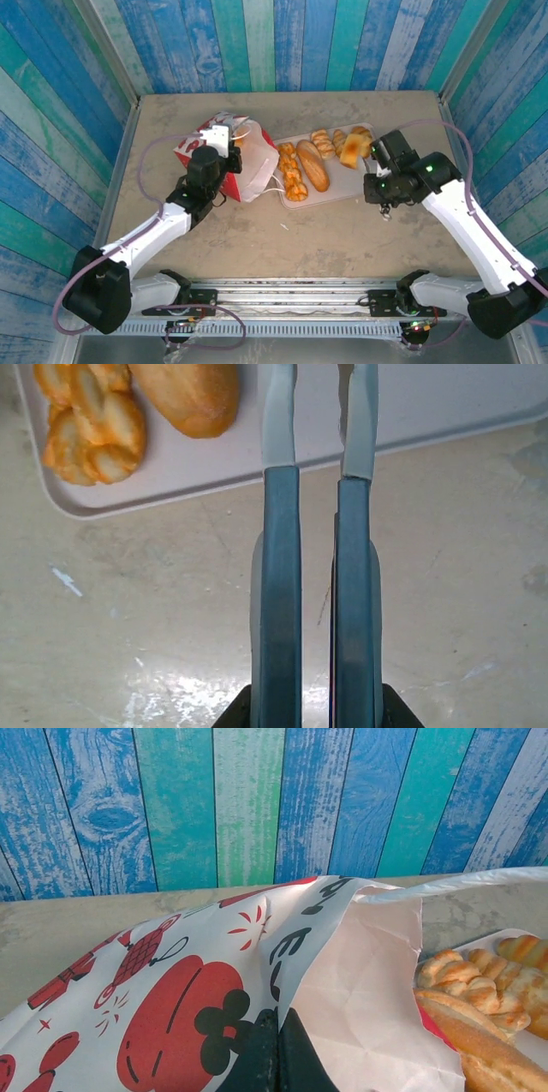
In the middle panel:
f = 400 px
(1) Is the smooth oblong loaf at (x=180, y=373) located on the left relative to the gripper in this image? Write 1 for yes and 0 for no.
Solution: 1
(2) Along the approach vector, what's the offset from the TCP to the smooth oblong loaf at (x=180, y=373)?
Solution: 8.0in
